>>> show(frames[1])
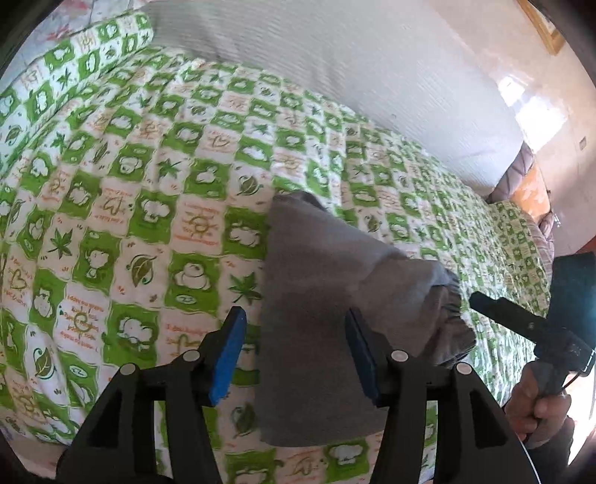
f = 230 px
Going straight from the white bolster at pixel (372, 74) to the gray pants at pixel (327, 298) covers 48.7 centimetres.
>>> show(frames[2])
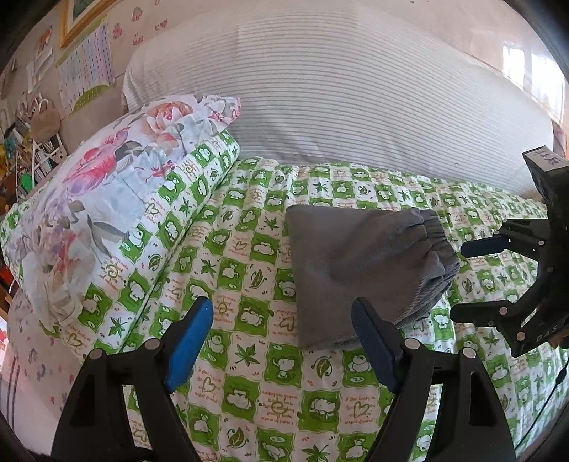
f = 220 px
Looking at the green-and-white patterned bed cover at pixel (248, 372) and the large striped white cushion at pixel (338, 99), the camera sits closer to the green-and-white patterned bed cover.
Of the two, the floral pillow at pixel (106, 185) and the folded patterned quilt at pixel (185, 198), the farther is the folded patterned quilt.
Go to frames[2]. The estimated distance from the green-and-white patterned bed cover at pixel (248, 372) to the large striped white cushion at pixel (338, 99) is 49.7 centimetres.
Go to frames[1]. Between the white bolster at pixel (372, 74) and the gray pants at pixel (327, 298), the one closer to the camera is the gray pants.
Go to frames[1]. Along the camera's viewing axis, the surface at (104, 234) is 12.9 centimetres out.
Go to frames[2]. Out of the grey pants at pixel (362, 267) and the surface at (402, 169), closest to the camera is the grey pants at pixel (362, 267).
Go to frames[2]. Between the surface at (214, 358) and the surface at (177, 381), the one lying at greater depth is the surface at (214, 358).
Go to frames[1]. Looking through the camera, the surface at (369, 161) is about 32.4 centimetres away.
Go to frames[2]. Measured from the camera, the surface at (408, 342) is 7.0 centimetres away.
